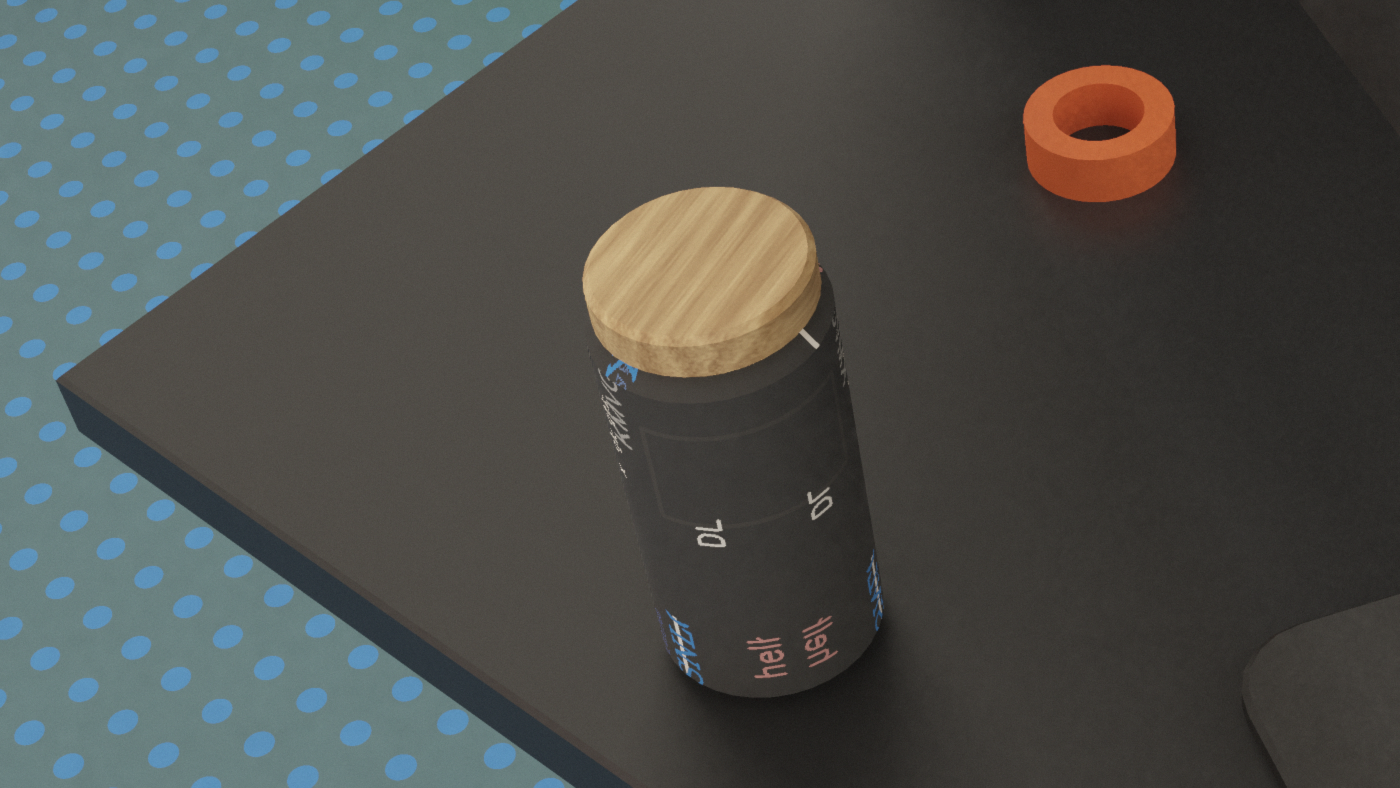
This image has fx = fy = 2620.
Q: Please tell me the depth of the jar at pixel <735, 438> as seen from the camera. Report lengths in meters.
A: 0.696 m.
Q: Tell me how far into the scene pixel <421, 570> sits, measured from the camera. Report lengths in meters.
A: 0.838 m.
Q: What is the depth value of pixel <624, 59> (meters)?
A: 1.015 m.
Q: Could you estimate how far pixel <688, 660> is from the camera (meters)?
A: 0.774 m.
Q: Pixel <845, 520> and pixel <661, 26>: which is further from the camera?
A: Pixel <661, 26>.
